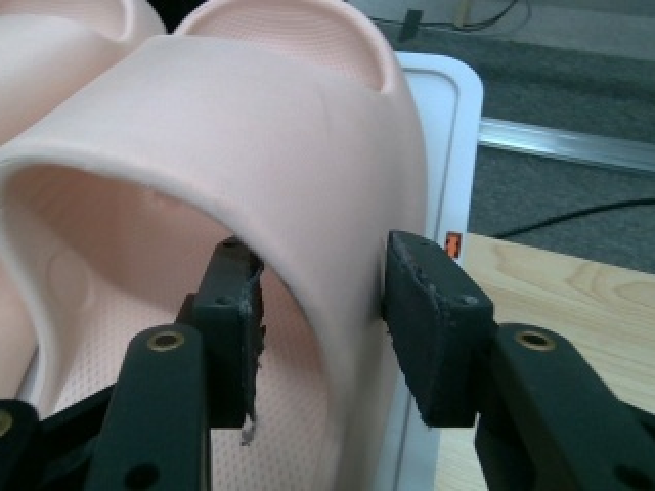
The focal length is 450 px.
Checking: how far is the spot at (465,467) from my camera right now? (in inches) 10.9 inches.
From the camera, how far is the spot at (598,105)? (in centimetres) 119.4 centimetres.
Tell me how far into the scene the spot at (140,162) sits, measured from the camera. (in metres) 0.078 metres.
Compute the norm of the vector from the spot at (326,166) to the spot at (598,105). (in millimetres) 1337 millimetres.
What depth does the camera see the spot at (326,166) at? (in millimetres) 99 millimetres.
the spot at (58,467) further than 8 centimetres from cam Nope.
